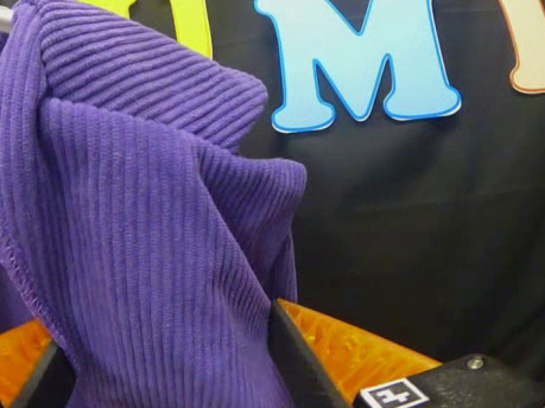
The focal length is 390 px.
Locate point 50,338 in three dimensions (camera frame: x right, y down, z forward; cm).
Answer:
(-6.8, 5.5, 10.4)

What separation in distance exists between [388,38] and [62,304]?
715 mm

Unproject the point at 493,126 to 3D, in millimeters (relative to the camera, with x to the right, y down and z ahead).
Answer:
(459, -146, 669)

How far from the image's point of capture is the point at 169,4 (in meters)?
0.662

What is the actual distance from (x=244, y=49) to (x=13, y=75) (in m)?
0.674

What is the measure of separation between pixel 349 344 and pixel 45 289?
0.094 meters

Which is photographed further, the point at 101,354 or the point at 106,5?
the point at 106,5

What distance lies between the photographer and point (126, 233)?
94 millimetres

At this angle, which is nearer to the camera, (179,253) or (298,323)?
(179,253)

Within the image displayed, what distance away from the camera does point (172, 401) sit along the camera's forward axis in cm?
10.6

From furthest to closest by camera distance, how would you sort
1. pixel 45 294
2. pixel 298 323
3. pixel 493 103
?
1. pixel 493 103
2. pixel 298 323
3. pixel 45 294

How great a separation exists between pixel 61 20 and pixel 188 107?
46mm

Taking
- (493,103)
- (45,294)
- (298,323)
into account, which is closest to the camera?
(45,294)

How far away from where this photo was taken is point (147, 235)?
0.096 m

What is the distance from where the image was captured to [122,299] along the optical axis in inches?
3.82

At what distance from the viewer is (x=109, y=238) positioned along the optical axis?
0.093 meters

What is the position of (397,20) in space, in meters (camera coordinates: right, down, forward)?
(0.260, -0.369, 0.621)

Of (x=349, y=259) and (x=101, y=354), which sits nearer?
(x=101, y=354)

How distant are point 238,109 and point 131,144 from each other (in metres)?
0.038

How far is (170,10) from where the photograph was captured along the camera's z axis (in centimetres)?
66.6

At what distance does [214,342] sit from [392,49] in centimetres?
68.8

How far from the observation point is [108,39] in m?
0.086

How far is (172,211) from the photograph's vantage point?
0.098 m
